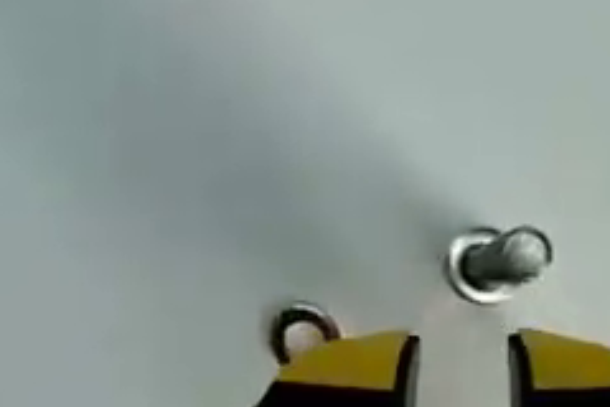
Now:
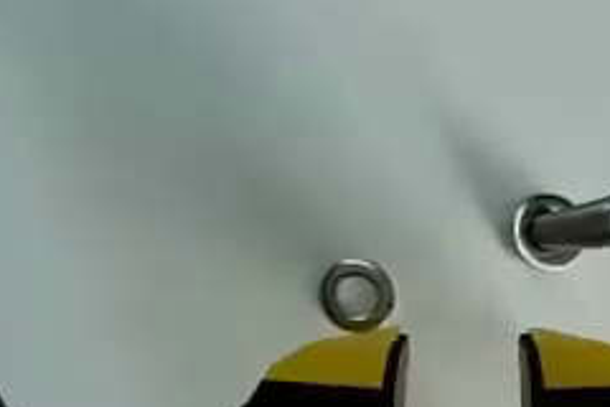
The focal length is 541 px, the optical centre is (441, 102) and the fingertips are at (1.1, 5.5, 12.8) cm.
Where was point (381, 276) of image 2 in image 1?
[328, 319]
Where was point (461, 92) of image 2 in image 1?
[393, 132]
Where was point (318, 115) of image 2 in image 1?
[258, 166]
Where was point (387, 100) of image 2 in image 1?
[322, 146]
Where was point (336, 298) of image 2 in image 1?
[285, 342]
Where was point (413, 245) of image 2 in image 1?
[355, 286]
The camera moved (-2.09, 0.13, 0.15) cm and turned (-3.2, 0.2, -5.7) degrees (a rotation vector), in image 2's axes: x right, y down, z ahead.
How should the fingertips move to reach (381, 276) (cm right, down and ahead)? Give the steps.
Match in image 1: (328, 319)
Lens distortion: too large to triangulate
Depth ≈ 13.8 cm
Right of the camera ≈ -1.6 cm
Down from the camera ≈ 4.6 cm
Offset = (right, down, depth) - fingertips = (-1.6, 4.6, 13.8) - (1.1, 5.5, 12.8) = (-2.7, -0.9, 1.0) cm
Would closing now pinch that exact spot? maybe
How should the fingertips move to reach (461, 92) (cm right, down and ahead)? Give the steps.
Match in image 1: (393, 132)
Lens distortion: small
Corrected for the turn = (393, 132) rotated by (3.2, -0.2, 5.7) degrees = (390, 97)
Disparity in x = 390 - 461 = -71 px
Pixels from centre = 390 - 441 = -51 px
Depth = (focal length * move right - pixels from centre * move ahead) / disparity = (541 * (-2.09) - (-51) * 0.15) / (-71) = (-1130.69 - (-7.65)) / (-71) = -1123.04 / (-71) = 15.8 cm
Right of the camera = (x - centre x) * depth / focal length = (461 - 441) * 15.8 / 541 = 0.6 cm
Down from the camera = (y - centre y) * depth / focal length = (92 - 102) * 15.8 / 541 = -0.3 cm
Offset = (right, down, depth) - fingertips = (0.6, -0.3, 15.8) - (1.1, 5.5, 12.8) = (-0.5, -5.8, 3.0) cm
Would closing now pinch that exact spot? no
